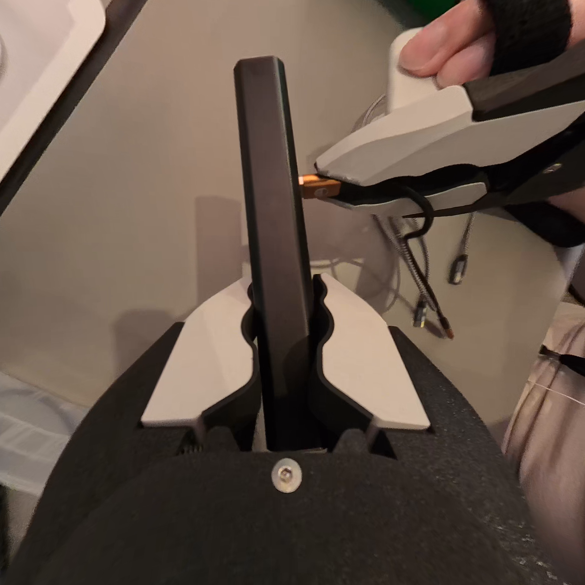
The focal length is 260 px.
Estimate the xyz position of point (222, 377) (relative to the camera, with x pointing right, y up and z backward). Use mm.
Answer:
(-20, -24, -72)

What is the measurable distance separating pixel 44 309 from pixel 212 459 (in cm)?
26.4

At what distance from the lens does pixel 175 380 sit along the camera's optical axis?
0.233 feet

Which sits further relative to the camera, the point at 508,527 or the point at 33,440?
the point at 33,440

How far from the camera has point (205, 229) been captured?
0.25 meters

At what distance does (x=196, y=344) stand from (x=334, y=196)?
96 mm

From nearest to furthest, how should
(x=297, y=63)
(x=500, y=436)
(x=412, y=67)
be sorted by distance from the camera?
(x=412, y=67) → (x=297, y=63) → (x=500, y=436)

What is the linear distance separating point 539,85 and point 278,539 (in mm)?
135

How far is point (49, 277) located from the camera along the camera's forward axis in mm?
223

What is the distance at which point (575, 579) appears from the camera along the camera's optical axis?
0.27m

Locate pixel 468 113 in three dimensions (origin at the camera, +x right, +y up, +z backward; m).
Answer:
(0.059, 0.060, -0.087)

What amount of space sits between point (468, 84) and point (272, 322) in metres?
0.11

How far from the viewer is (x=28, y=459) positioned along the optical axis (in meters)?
0.15

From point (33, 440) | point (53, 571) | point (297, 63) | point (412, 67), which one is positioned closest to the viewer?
point (53, 571)

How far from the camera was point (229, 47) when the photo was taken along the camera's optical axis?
258mm

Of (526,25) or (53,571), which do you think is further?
(526,25)

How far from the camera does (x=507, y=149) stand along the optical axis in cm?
10.4

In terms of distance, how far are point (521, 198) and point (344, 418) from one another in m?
0.16

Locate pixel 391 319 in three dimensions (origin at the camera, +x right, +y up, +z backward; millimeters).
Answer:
(112, -32, -294)

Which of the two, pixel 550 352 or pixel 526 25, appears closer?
pixel 526 25

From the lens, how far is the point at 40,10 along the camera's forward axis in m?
0.22

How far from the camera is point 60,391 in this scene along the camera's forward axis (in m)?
0.22

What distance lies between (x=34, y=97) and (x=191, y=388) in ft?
1.02
